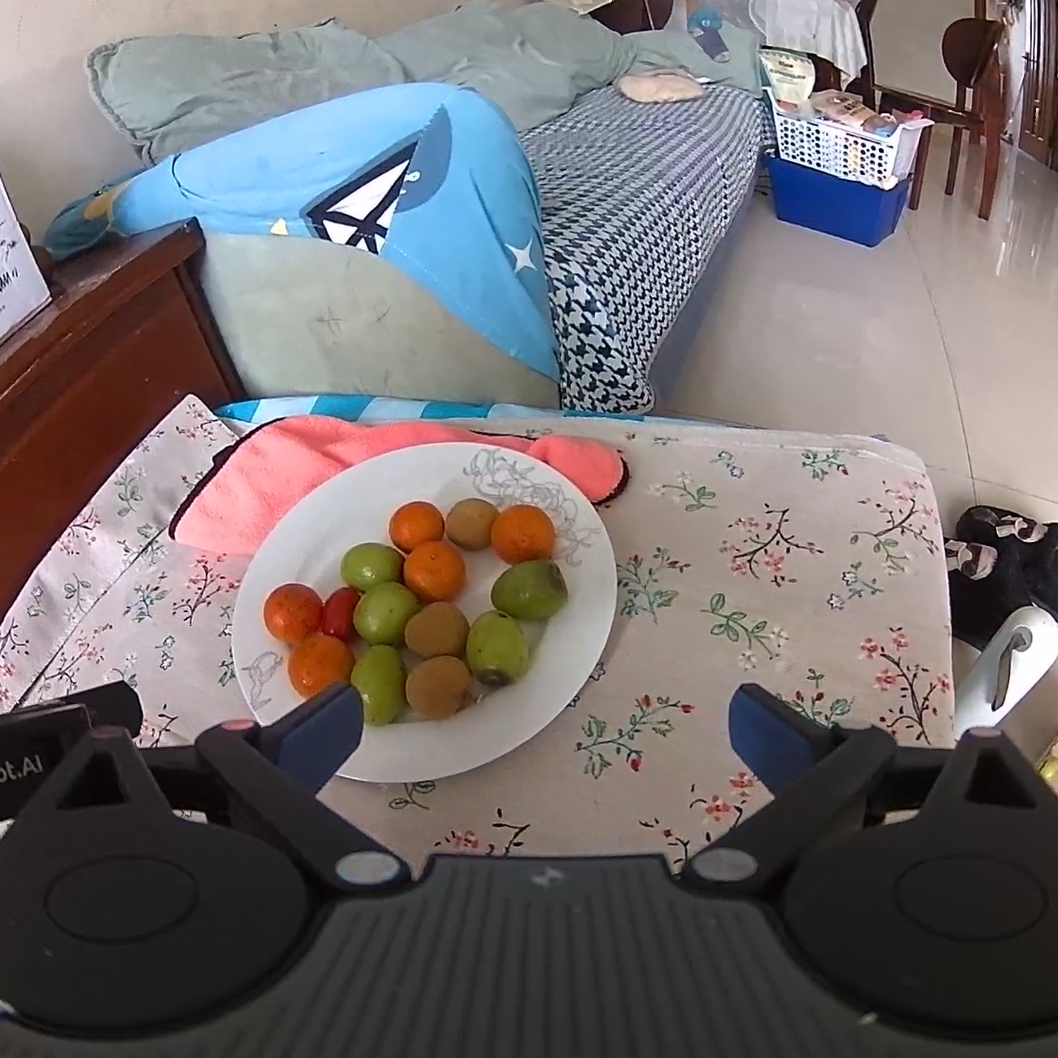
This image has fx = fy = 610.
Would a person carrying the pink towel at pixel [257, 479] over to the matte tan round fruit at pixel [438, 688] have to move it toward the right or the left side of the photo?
right
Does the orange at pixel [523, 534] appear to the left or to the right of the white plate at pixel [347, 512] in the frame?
right
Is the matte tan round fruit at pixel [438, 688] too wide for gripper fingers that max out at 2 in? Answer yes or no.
no
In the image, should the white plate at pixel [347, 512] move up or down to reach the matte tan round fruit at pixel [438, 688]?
down
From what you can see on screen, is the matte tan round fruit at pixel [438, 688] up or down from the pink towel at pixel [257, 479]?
down
